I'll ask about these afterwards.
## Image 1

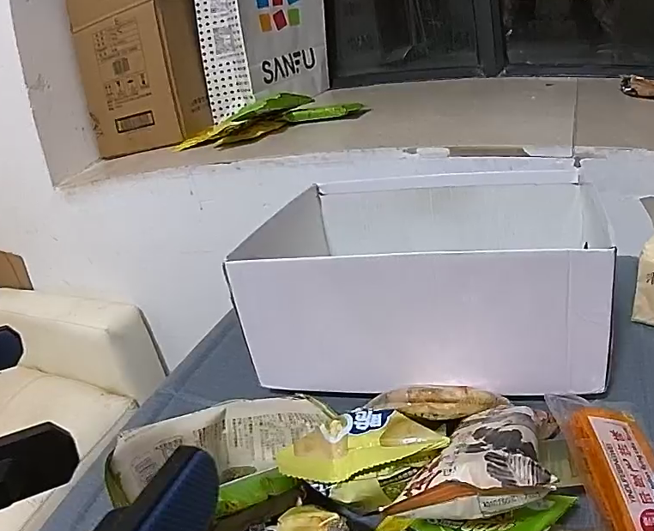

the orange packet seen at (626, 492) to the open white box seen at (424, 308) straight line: 7 inches.
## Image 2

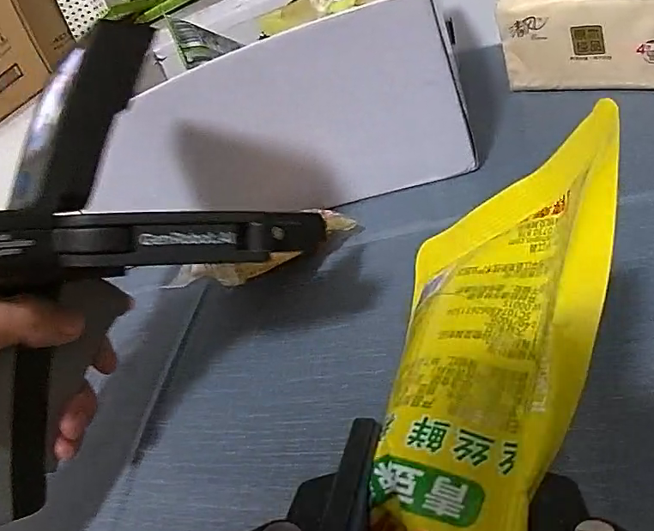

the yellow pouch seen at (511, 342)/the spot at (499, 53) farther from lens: The spot at (499, 53).
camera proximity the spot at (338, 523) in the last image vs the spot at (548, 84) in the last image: The spot at (338, 523) in the last image.
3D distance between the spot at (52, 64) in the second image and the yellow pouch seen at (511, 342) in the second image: 38 inches.
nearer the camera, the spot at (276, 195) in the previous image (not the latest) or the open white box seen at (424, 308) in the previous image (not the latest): The open white box seen at (424, 308) in the previous image (not the latest).
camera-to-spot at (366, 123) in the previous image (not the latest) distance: 30 inches.
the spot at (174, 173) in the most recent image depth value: 13 inches.
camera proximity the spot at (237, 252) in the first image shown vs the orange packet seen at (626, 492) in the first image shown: The orange packet seen at (626, 492) in the first image shown.
